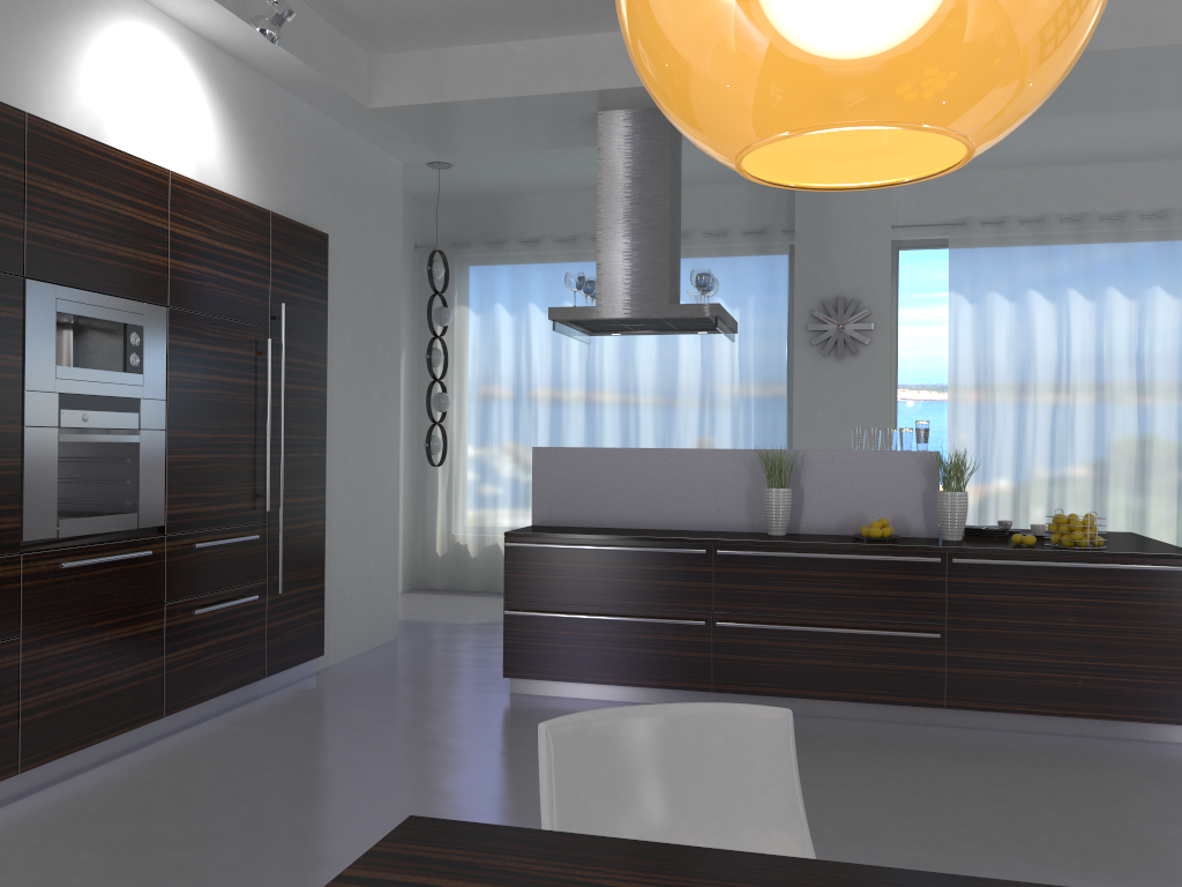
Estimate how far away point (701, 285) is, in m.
5.785
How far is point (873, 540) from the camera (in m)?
5.130
